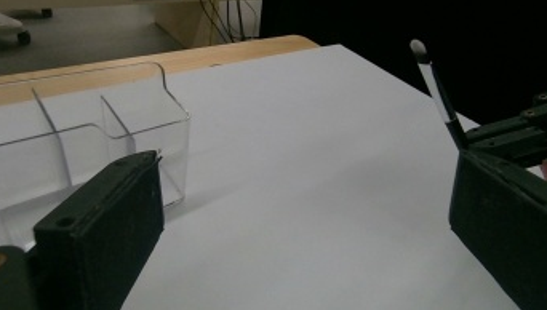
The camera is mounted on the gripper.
Weighing the spot at pixel (x=210, y=34) against the spot at pixel (x=291, y=243) for camera distance, the nearer is the spot at pixel (x=291, y=243).
The actual distance between the spot at pixel (x=331, y=246) and the spot at pixel (x=402, y=227) is close to 8 centimeters.
From the look of it, the spot at pixel (x=426, y=168) is 40 centimeters from the camera.
The depth of the spot at pixel (x=79, y=226) is 6 centimeters.
Of the spot at pixel (x=402, y=227) and the spot at pixel (x=115, y=35), the more distant from the viewpoint is the spot at pixel (x=115, y=35).
Measured in 3D, the distance from the spot at pixel (x=291, y=243) to the spot at pixel (x=79, y=226) is 24 centimeters.
The 3D distance between the spot at pixel (x=426, y=168) and the spot at pixel (x=115, y=35) comes to 186 centimeters.
The camera is separated from the spot at pixel (x=331, y=246) by 29 centimeters.
